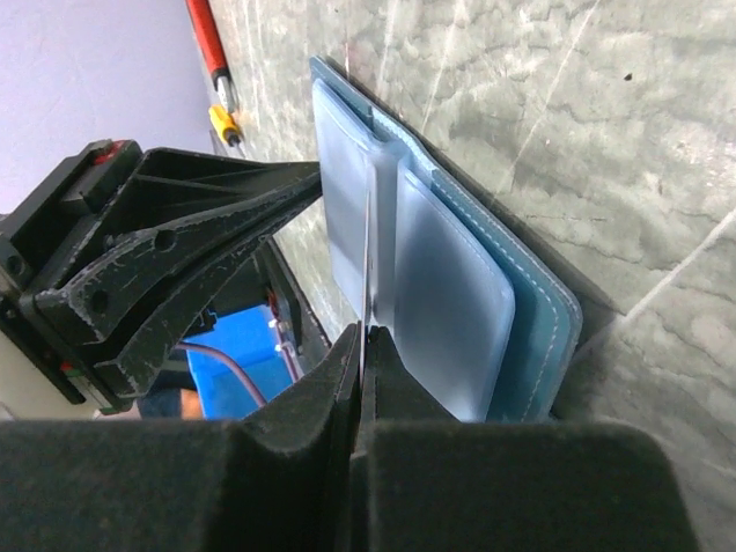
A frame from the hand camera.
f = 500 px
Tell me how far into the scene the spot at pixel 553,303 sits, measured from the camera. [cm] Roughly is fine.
10 cm
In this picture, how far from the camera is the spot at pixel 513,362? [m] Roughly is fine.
0.12 m
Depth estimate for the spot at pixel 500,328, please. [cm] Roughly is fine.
11 cm
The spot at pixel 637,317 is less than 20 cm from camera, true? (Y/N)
Y
